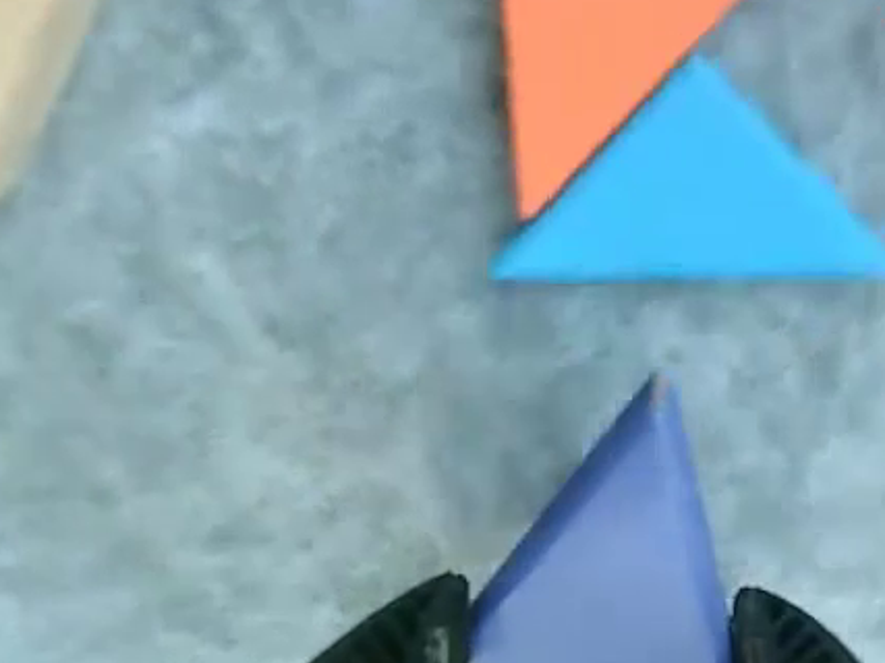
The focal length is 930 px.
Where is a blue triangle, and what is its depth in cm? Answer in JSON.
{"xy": [695, 195], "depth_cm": 10.7}
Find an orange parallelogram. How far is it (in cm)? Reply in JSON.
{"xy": [606, 13], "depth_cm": 9.8}
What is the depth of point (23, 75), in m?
0.11
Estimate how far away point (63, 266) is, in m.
0.12
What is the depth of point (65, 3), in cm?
10.3
